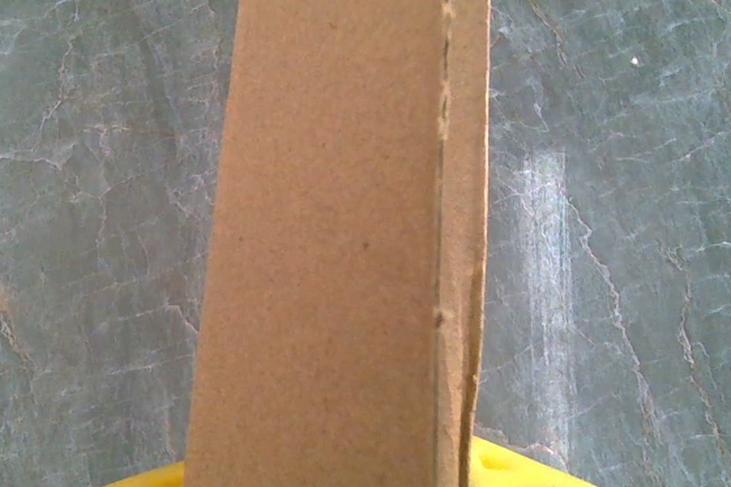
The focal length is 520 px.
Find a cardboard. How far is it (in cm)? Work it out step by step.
Location: (341, 324)
Endpoints: (209, 267), (481, 289)
Apparent size = √((481 - 209)² + (289 - 267)²) = 273 px
Actual size ≈ 4.0 cm
Distance from the camera = focal length × actual size / apparent size = 520 × 4.0 / 273 = 7.6 cm
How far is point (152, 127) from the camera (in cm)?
23.0
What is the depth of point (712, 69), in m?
0.244
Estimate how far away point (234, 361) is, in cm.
7.3
